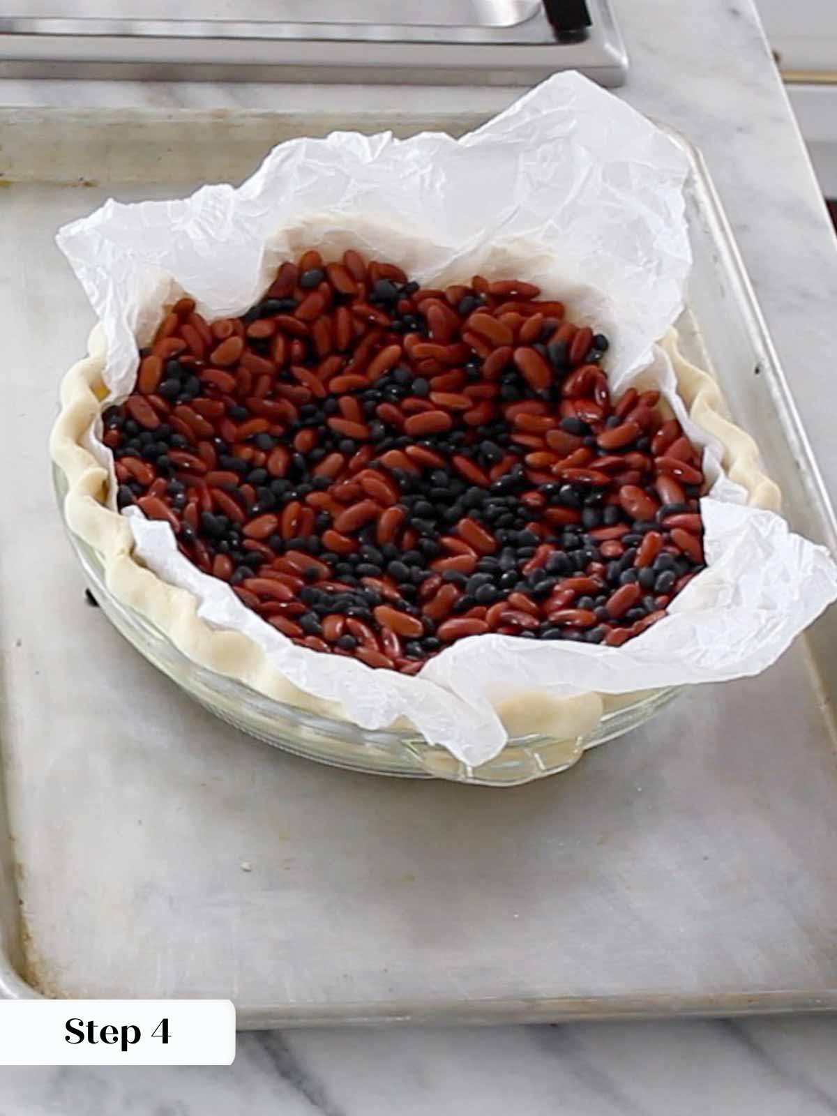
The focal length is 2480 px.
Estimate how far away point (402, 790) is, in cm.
85.8
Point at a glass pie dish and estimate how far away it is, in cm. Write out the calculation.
Pixel: (347, 734)
Edges: (102, 608), (566, 769)
Size in pixels = √((566 - 102)² + (769 - 608)²) = 491 px
True size ≈ 16.4 cm
Depth = focal length × true size / size in pixels = 2480 × 16.4 / 491 = 82.8 cm
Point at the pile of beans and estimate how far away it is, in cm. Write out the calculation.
Pixel: (411, 466)
Edges: (111, 407), (701, 528)
Size in pixels = √((701 - 111)² + (528 - 407)²) = 602 px
True size ≈ 22.1 cm
Depth = focal length × true size / size in pixels = 2480 × 22.1 / 602 = 91.0 cm
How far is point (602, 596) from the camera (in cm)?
86.5
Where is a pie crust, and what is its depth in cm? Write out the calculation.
Pixel: (245, 650)
Edges: (67, 522), (775, 505)
Size in pixels = √((775 - 67)² + (522 - 505)²) = 708 px
True size ≈ 23.8 cm
Depth = focal length × true size / size in pixels = 2480 × 23.8 / 708 = 83.4 cm
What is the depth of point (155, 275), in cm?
91.7
